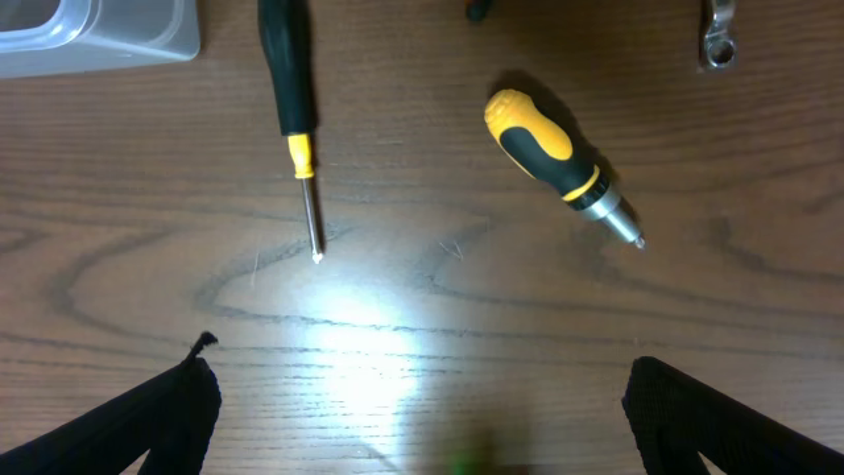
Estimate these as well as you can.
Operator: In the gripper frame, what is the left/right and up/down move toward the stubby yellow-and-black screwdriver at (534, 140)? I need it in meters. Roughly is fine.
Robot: right by 0.06 m / up by 0.03 m
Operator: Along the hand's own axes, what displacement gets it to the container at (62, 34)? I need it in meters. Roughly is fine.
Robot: left by 0.12 m / up by 0.07 m / forward by 0.09 m
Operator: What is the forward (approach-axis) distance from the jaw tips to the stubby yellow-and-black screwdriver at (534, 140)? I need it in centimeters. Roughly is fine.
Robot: about 14 cm
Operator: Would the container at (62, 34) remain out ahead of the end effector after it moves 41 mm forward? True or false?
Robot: true
